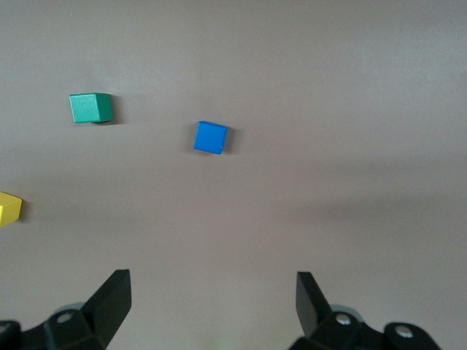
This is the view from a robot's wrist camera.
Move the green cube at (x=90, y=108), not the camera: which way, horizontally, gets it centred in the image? right
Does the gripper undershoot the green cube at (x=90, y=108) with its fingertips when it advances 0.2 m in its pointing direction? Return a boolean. true
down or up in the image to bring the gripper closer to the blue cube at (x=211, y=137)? up
